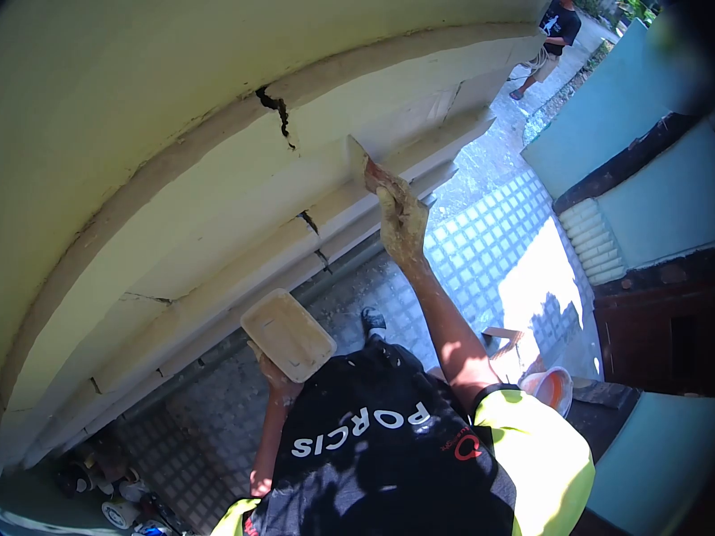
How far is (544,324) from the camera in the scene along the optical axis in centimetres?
158.2

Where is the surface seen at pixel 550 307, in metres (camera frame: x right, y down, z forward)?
(1.402, 0.276, 1.611)

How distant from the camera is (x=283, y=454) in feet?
0.996

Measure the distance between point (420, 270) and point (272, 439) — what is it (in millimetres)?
388

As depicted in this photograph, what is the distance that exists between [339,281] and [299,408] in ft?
3.755

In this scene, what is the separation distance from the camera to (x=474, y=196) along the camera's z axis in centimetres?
171.4

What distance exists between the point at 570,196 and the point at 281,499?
7.357 ft

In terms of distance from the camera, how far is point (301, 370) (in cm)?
49.9

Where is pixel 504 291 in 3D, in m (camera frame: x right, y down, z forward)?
(0.963, 0.151, 1.605)

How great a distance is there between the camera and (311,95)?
18.5 centimetres

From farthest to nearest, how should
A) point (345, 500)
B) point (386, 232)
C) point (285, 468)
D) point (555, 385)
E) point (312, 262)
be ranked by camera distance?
point (555, 385) > point (312, 262) > point (386, 232) > point (285, 468) > point (345, 500)

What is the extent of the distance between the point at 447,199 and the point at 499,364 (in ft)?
3.510

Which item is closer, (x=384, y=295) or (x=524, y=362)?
(x=524, y=362)

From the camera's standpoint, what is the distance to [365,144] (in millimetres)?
387

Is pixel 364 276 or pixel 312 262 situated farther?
pixel 364 276

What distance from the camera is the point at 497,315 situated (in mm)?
1582

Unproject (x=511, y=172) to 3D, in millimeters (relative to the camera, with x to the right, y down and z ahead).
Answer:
(1176, -708, 1747)

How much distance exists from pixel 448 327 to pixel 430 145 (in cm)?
35.3

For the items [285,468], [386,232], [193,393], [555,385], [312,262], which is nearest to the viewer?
[285,468]

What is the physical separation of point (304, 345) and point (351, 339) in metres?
0.986

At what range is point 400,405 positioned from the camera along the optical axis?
0.356 m

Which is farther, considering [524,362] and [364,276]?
[364,276]

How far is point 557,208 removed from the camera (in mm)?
1704
